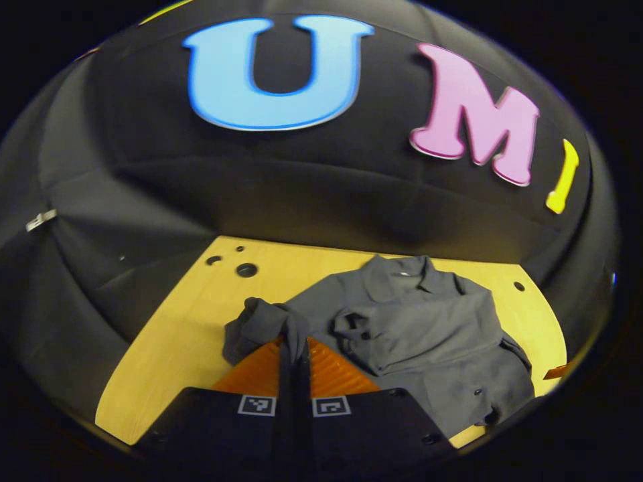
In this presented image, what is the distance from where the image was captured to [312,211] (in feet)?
1.54

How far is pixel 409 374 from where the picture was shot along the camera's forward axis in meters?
0.26

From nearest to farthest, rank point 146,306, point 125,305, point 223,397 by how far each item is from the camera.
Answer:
1. point 223,397
2. point 125,305
3. point 146,306

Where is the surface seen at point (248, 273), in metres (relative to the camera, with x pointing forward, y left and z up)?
(0.458, 0.164, -0.083)

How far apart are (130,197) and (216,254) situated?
0.31 m

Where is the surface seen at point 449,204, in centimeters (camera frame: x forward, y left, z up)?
(41.5, -28.9, 9.3)

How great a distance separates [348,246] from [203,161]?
0.41m

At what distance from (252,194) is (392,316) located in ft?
1.32

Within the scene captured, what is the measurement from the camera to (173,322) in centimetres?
30.1

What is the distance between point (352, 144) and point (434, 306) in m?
0.41

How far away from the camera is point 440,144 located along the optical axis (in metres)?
0.32

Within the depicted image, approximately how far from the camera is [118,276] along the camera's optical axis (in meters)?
0.39

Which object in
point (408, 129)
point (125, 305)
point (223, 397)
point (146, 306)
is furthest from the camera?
point (146, 306)

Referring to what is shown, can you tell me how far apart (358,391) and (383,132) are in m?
0.39

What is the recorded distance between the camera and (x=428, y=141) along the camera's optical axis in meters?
0.32

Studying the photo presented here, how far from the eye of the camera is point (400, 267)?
522 mm

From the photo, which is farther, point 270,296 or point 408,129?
point 270,296

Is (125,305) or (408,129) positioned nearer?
(408,129)

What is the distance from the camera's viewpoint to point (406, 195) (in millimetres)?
414

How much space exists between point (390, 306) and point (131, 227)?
2.218 ft

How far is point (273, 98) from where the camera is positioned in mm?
273

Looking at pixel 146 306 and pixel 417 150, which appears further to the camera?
pixel 146 306

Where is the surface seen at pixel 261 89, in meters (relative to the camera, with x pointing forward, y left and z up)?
(0.259, 0.087, 0.287)
